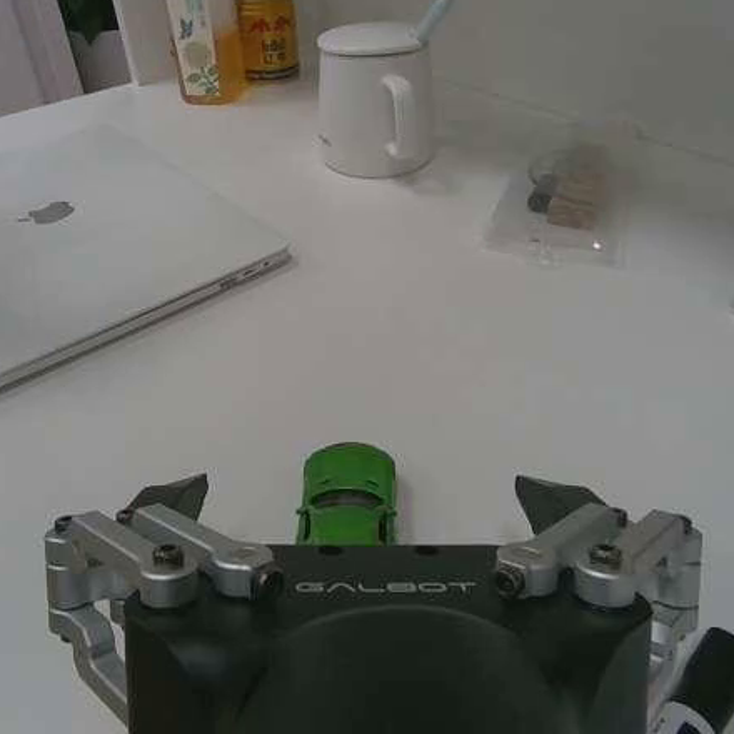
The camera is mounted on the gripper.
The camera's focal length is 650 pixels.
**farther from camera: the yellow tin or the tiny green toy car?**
The yellow tin

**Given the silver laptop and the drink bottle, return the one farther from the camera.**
The drink bottle

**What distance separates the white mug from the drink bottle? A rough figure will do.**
10 in

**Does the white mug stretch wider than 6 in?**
No

